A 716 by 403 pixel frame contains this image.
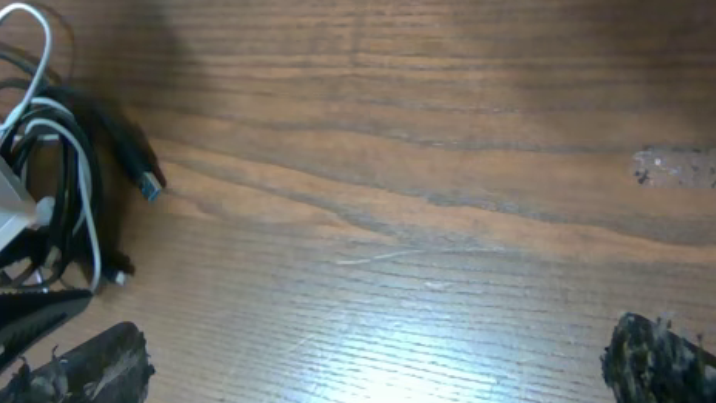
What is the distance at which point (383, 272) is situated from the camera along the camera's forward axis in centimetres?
24.3

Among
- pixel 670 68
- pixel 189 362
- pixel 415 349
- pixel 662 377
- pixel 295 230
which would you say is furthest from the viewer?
pixel 189 362

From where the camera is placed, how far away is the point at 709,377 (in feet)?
0.245

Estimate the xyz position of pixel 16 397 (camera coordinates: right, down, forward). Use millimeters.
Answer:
(-47, 27, 69)

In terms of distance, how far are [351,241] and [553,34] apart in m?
0.132

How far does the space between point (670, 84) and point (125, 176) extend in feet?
0.939

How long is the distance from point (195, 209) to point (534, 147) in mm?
183

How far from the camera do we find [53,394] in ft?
0.242

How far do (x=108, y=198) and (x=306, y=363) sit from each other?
0.159 metres

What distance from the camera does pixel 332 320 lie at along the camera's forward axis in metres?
0.252

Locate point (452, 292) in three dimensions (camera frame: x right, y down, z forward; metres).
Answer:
(0.044, 0.042, 0.230)

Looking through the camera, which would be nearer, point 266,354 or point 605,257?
point 605,257

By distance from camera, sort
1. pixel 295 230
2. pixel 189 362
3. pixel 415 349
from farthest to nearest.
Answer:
pixel 189 362 > pixel 295 230 > pixel 415 349

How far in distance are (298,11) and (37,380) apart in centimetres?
22.4

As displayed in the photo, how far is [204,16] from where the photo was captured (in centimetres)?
28.0

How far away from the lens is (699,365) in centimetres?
7.8

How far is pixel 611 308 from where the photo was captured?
0.206 m

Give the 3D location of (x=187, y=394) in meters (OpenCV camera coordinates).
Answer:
(-0.096, 0.109, 0.285)

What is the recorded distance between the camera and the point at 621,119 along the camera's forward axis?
0.670 feet

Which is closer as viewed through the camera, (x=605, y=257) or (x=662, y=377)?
(x=662, y=377)

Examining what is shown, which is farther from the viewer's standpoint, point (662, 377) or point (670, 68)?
point (670, 68)

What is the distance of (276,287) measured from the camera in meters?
0.264

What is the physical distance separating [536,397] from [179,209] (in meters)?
0.208
